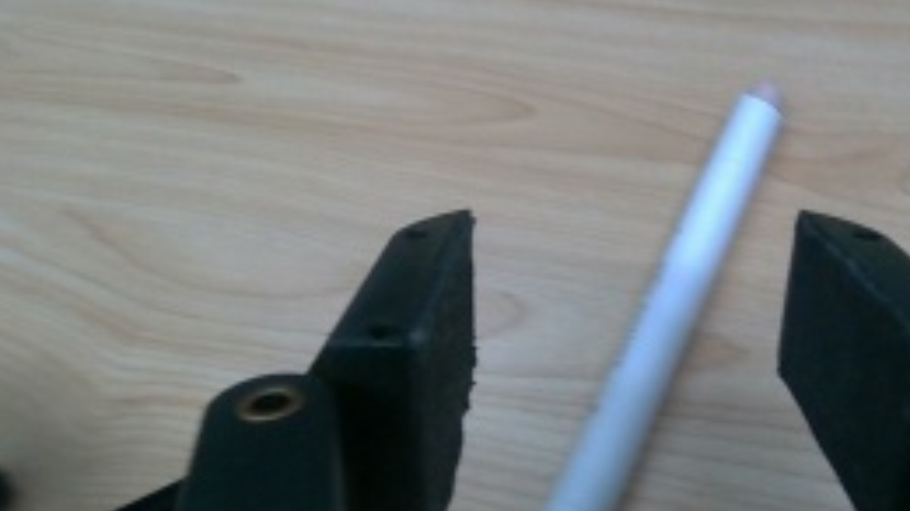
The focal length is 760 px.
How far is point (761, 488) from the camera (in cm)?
15.1
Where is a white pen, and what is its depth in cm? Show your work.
Location: (656, 348)
Edges: (616, 362), (667, 386)
Size in pixels = √((667 - 616)² + (386 - 362)²) = 56 px
Real size ≈ 1.2 cm
Distance from the camera = focal length × real size / size in pixels = 760 × 1.2 / 56 = 16.3 cm
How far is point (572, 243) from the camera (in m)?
0.190
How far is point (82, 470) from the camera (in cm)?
17.0
